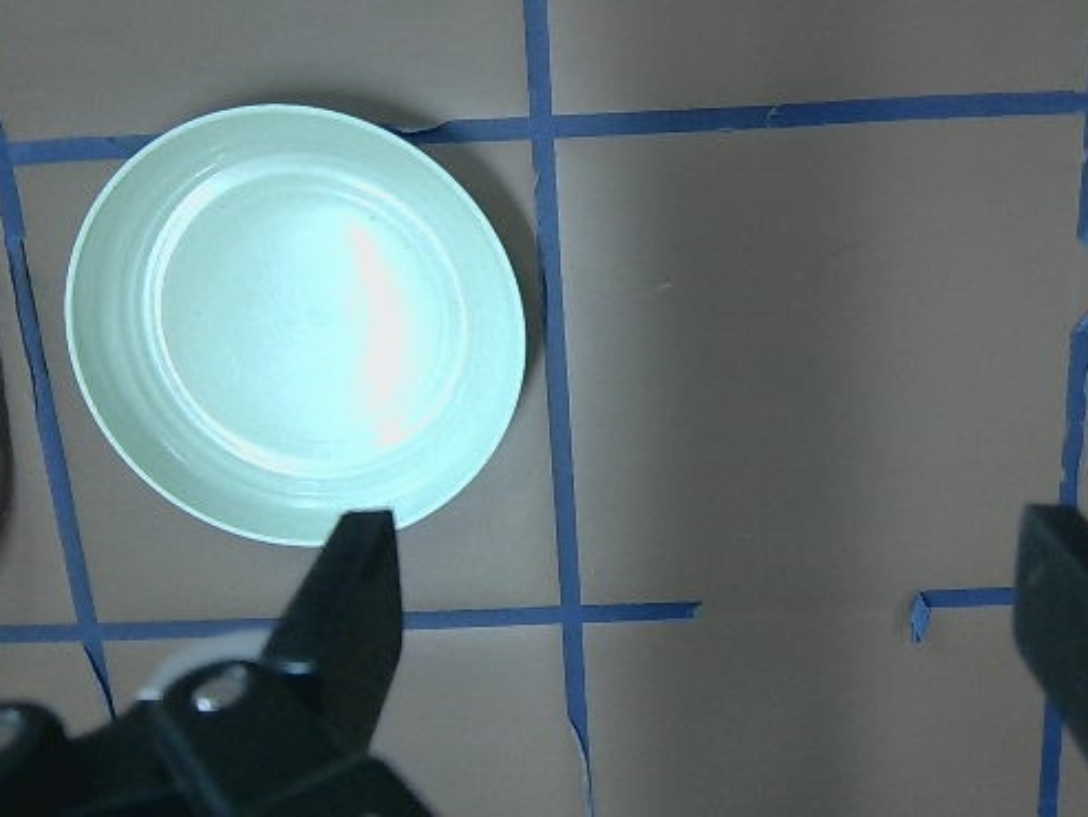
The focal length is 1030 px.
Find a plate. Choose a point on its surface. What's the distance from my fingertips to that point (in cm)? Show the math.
Where the fingertips would meet: at (705, 534), depth ≈ 15.9 cm
Plate: at (296, 325), depth ≈ 46.1 cm
Ahead = object depth - fingertip depth = 46.1 - 15.9 = 30.2 cm
Right of the fingertips ≈ -16.1 cm
Down from the fingertips ≈ -2.0 cm
Straight-line distance = √(ahead² + right² + down²) = √(30.2² + (-16.1)² + (-2.0)²) = 34.3 cm
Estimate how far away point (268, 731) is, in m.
0.093
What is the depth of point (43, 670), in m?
0.509
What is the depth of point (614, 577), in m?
0.494
